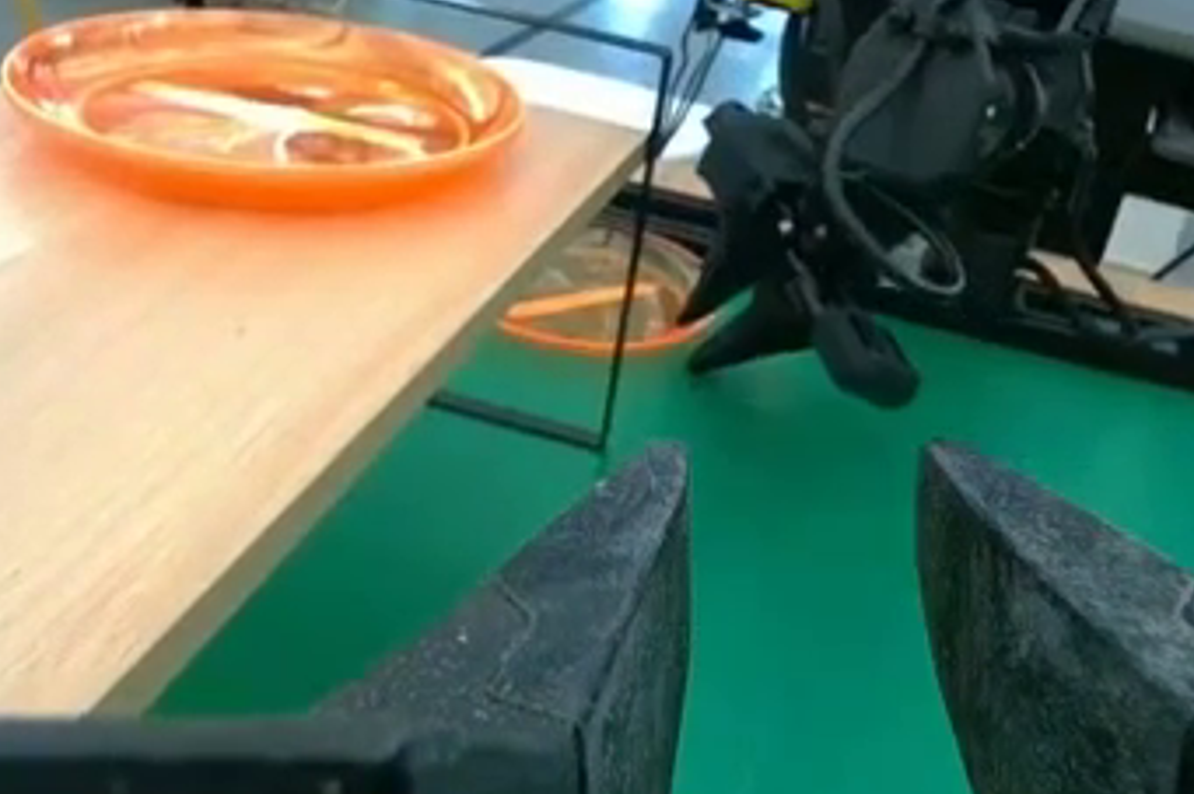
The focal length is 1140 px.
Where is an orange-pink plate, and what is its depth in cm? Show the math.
Position in the image: (260, 110)
Opposite edges: (19, 110), (519, 110)
Size in the image = 519 - 19 = 500 px
Physical size: about 14.7 cm
Depth = focal length * physical size / size in the image = 1140 * 14.7 / 500 = 33.5 cm
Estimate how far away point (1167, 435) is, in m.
0.601
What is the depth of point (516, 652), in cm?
6.6
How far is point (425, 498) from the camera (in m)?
0.454
